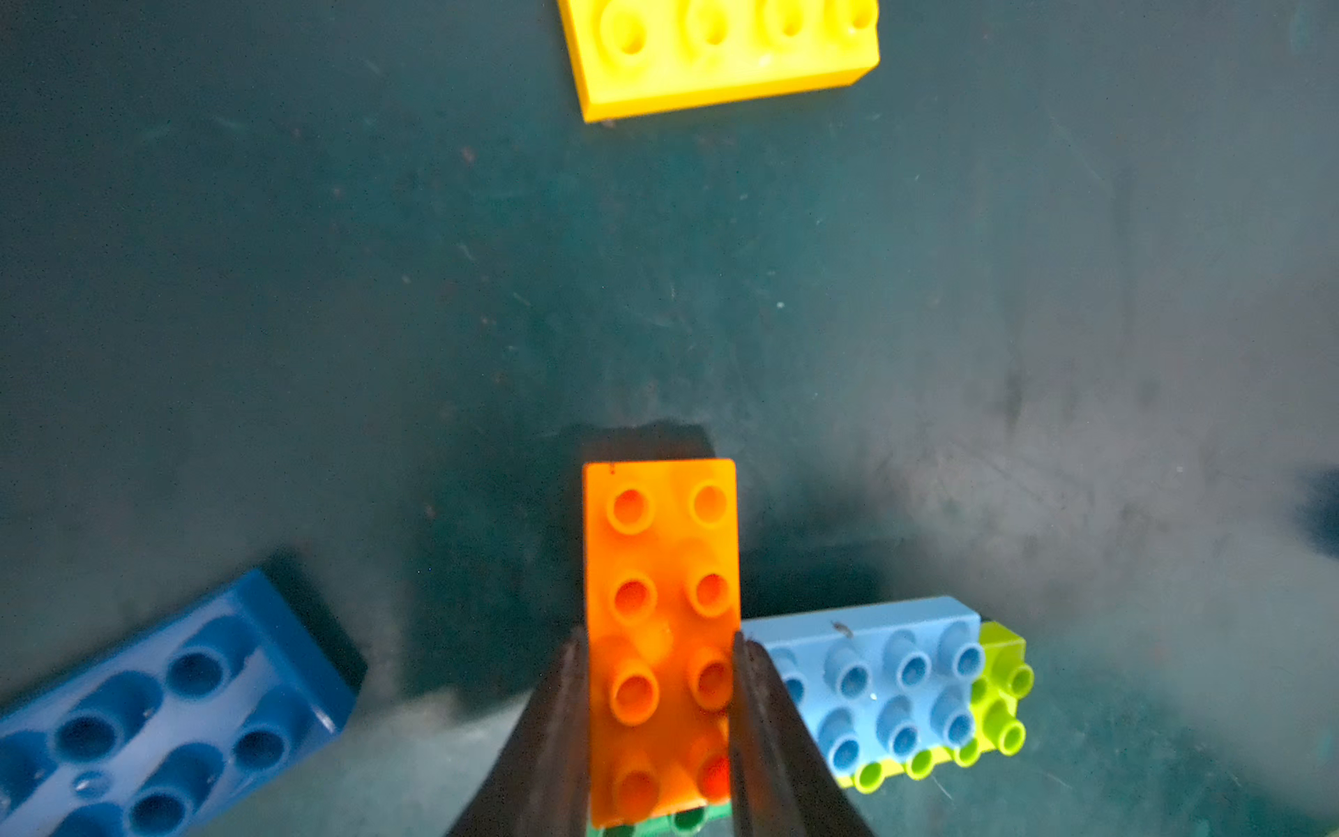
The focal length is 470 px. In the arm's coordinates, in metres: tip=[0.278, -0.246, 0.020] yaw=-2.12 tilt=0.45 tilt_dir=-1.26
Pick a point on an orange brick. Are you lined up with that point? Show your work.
Orange brick: at (664, 581)
Going straight down, the gripper lands at: (666, 674)
Gap right in the picture ≈ -0.002 m
Gap up in the picture ≈ 0.021 m
Picture right, in the arm's axes = (cos(yaw), sin(yaw)) = (cos(-2.12), sin(-2.12)) = (-0.522, -0.853)
Picture up, in the arm's axes = (-sin(yaw), cos(yaw)) = (0.853, -0.522)
Move = gap right × picture right + gap up × picture up = -0.002 × (-0.522, -0.853) + 0.021 × (0.853, -0.522) = (0.019, -0.009) m
Target = tip + move = (0.278, -0.246) + (0.019, -0.009) = (0.297, -0.255) m
Length of the move = √(0.019² + (-0.009)²) = 0.021 m
Lined up (within 0.02 m)? 0.021 ≥ 0.02, so no
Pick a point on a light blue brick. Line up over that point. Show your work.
Light blue brick: at (881, 666)
Going straight down, the gripper lands at: (666, 674)
Gap right in the picture ≈ 0.047 m
Gap up in the picture ≈ -0.003 m
Picture right, in the arm's axes = (cos(yaw), sin(yaw)) = (cos(-2.12), sin(-2.12)) = (-0.522, -0.853)
Picture up, in the arm's axes = (-sin(yaw), cos(yaw)) = (0.853, -0.522)
Move = gap right × picture right + gap up × picture up = 0.047 × (-0.522, -0.853) + (-0.003) × (0.853, -0.522) = (-0.027, -0.039) m
Target = tip + move = (0.278, -0.246) + (-0.027, -0.039) = (0.251, -0.285) m
Length of the move = √((-0.027)² + (-0.039)²) = 0.047 m
Lined up already (within 0.02 m)? 0.047 ≥ 0.02, so no
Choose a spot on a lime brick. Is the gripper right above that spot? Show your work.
Lime brick: at (1004, 688)
Going straight down, the gripper lands at: (666, 674)
Gap right in the picture ≈ 0.088 m
Gap up in the picture ≈ -0.019 m
Picture right, in the arm's axes = (cos(yaw), sin(yaw)) = (cos(-2.12), sin(-2.12)) = (-0.522, -0.853)
Picture up, in the arm's axes = (-sin(yaw), cos(yaw)) = (0.853, -0.522)
Move = gap right × picture right + gap up × picture up = 0.088 × (-0.522, -0.853) + (-0.019) × (0.853, -0.522) = (-0.062, -0.065) m
Target = tip + move = (0.278, -0.246) + (-0.062, -0.065) = (0.216, -0.311) m
Length of the move = √((-0.062)² + (-0.065)²) = 0.090 m
Lined up (within 0.02 m)? 0.090 ≥ 0.02, so no
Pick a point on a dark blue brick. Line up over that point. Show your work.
Dark blue brick: at (167, 717)
Going straight down, the gripper lands at: (666, 674)
Gap right in the picture ≈ -0.081 m
Gap up in the picture ≈ 0.008 m, after correcting for the viewing angle (in raw pixels, the point is below the landing spot)
Picture right, in the arm's axes = (cos(yaw), sin(yaw)) = (cos(-2.12), sin(-2.12)) = (-0.522, -0.853)
Picture up, in the arm's axes = (-sin(yaw), cos(yaw)) = (0.853, -0.522)
Move = gap right × picture right + gap up × picture up = -0.081 × (-0.522, -0.853) + 0.008 × (0.853, -0.522) = (0.049, 0.065) m
Target = tip + move = (0.278, -0.246) + (0.049, 0.065) = (0.327, -0.181) m
Length of the move = √(0.049² + 0.065²) = 0.081 m
Lined up already (within 0.02 m)? 0.081 ≥ 0.02, so no
